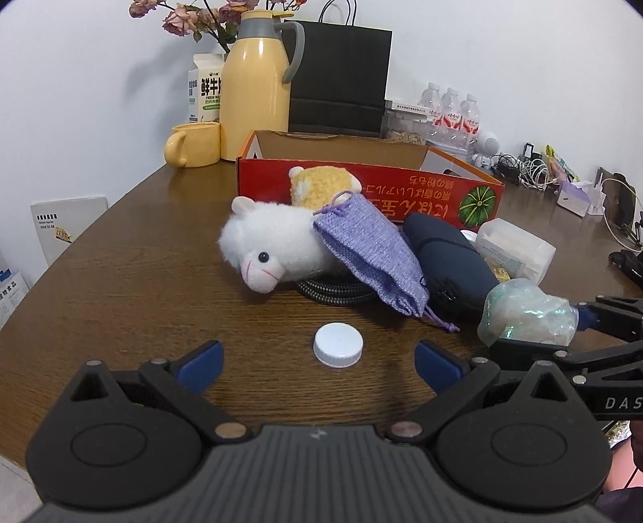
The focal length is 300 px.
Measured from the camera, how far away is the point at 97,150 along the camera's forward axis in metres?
0.689

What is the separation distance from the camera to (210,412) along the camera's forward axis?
2.60 inches

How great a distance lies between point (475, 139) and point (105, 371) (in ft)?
3.054

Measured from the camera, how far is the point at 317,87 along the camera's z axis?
0.595 metres

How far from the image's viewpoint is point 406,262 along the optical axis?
0.213 m

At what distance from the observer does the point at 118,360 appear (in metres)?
0.151

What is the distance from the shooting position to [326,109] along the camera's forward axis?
620 mm

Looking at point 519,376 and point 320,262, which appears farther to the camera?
point 320,262

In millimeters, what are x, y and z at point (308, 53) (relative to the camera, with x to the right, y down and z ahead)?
(-25, -486, 551)

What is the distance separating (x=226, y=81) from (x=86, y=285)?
0.442 metres

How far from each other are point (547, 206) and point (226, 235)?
0.767m

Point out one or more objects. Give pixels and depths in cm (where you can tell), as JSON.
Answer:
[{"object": "brown table", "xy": [141, 282], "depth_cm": 21.6}, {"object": "purple drawstring pouch", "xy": [370, 254], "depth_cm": 18.3}, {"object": "open red cardboard box", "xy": [362, 181]}, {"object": "yellow plush", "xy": [322, 185], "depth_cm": 23.3}, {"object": "small white bottle cap", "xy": [338, 346], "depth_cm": 17.0}, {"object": "coiled black cable", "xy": [334, 290]}]

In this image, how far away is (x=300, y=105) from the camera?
24.12 inches

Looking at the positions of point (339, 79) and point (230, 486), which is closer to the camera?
point (230, 486)

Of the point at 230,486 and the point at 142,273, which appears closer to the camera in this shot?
the point at 230,486

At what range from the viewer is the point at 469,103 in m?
0.689

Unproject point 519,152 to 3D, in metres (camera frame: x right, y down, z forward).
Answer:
(0.678, -0.394, 0.796)

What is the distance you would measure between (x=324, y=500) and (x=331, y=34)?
0.749 meters
